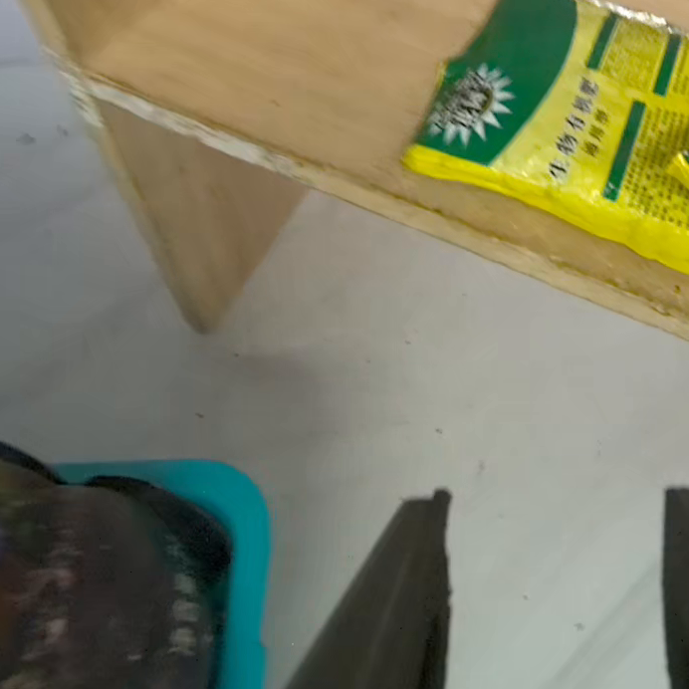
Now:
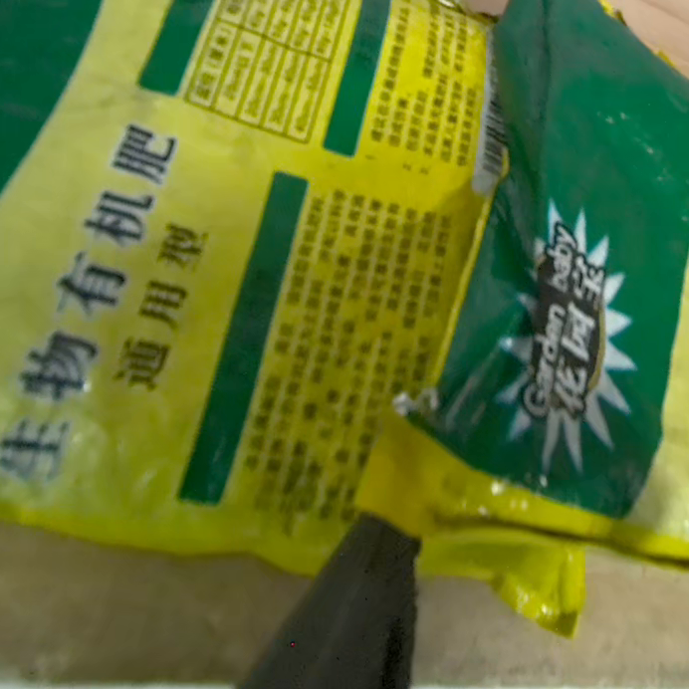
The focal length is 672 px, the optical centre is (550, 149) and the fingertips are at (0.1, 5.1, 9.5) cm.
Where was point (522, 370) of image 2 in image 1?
out of view
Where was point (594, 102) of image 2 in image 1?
out of view
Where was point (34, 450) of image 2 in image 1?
[558, 169]
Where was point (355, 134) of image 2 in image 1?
[666, 88]
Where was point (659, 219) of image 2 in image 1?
out of view
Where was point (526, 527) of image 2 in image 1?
out of view
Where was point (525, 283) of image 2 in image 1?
out of view
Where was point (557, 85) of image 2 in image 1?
out of view
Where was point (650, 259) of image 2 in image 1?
out of view
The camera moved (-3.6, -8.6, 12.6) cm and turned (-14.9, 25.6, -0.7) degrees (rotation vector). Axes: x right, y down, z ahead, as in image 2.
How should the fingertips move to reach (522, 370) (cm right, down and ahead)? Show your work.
Match in image 1: out of view, so can't triangulate
Depth by eye: about 9.7 cm
Right of the camera: about -0.4 cm
Down from the camera: about 3.0 cm
From the fingertips = (right, down, depth) - fingertips = (-0.4, 3.0, 9.7) - (0.1, 5.1, 9.5) = (-0.5, -2.1, 0.2) cm
Between the fingers? no
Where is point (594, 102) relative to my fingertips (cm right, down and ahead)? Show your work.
Match in image 1: out of view, so can't triangulate
Depth by eye: about 12.5 cm
Right of the camera = (x - centre x) * depth / focal length = (594 - 550) * 12.5 / 672 = 0.8 cm
Down from the camera = (y - centre y) * depth / focal length = (102 - 149) * 12.5 / 672 = -0.9 cm
From the fingertips = (right, down, depth) - fingertips = (0.8, -0.9, 12.5) - (0.1, 5.1, 9.5) = (0.7, -6.0, 3.0) cm
Between the fingers? no
